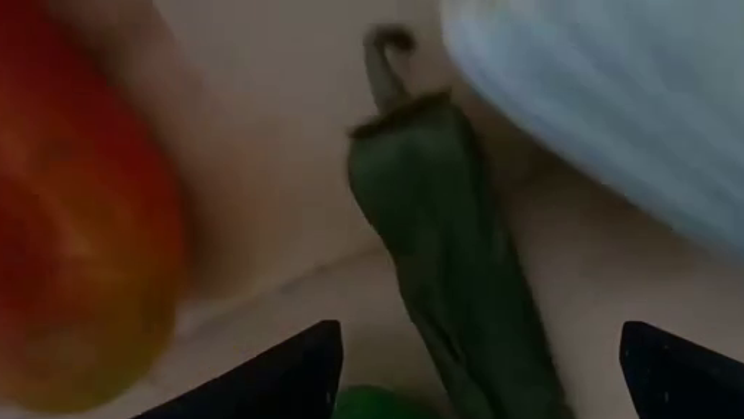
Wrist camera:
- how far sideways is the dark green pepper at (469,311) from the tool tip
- left: 0.004 metres
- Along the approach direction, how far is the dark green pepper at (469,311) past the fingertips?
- around 0.008 metres
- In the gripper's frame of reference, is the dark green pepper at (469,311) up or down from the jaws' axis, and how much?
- up: 0.005 metres
